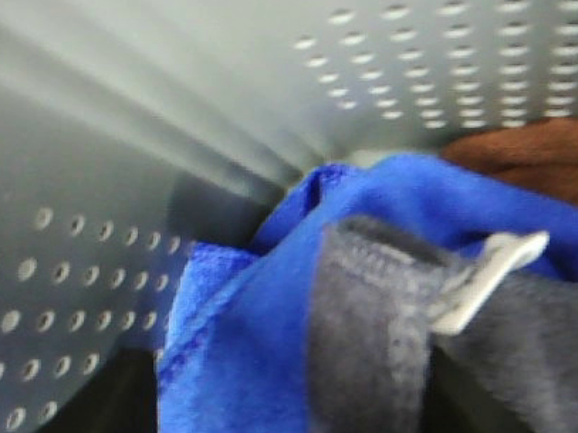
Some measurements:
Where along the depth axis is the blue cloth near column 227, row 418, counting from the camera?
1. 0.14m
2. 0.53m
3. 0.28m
1
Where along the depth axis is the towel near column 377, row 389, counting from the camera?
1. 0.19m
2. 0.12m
2
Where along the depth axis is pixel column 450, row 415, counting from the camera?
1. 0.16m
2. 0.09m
2
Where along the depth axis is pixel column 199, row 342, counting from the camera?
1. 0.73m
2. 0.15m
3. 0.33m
2
